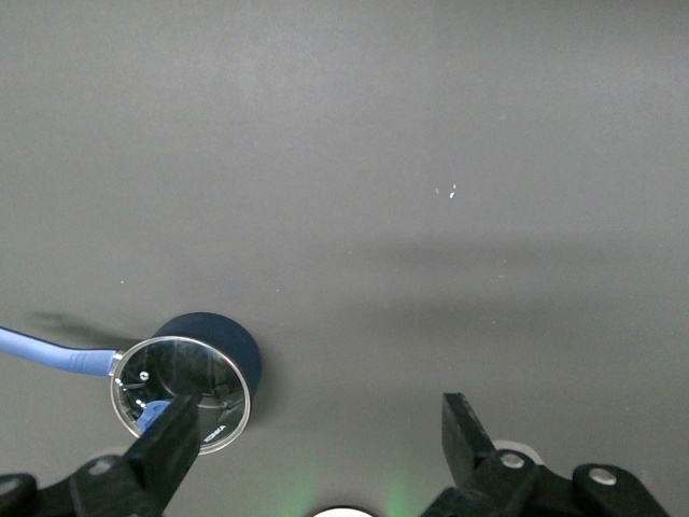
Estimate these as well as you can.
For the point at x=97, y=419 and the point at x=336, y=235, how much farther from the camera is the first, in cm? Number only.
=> 8.8
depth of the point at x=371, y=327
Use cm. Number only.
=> 56.7
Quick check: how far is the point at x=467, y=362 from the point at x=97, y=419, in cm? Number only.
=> 55.2
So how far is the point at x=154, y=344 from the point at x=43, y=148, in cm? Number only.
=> 27.8
